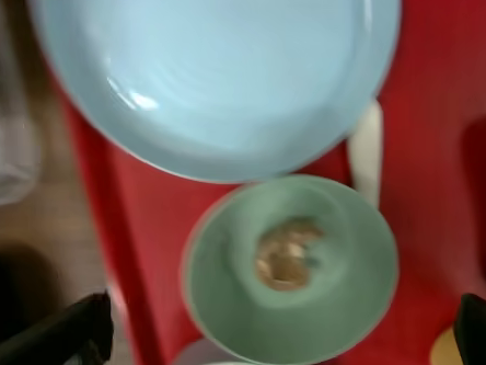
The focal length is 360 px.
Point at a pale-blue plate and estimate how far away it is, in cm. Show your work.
Position in the image: (223, 77)
Edge pixels: (62, 84), (380, 84)
Span in the image = 380 - 62 = 318 px
Physical span ≈ 17.1 cm
Depth = focal length × physical span / span in the image = 360 × 17.1 / 318 = 19.4 cm
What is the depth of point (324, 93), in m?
0.214
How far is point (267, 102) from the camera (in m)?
0.214
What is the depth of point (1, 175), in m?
0.208
